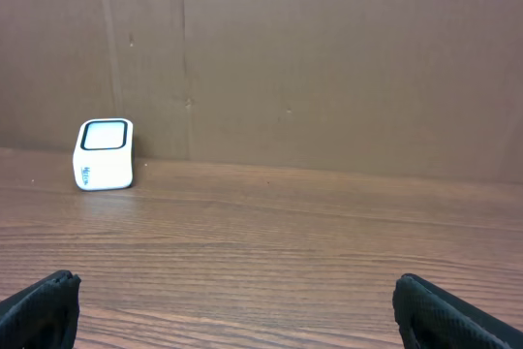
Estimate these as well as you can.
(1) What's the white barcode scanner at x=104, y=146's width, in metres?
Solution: The white barcode scanner at x=104, y=146: about 0.088 m.
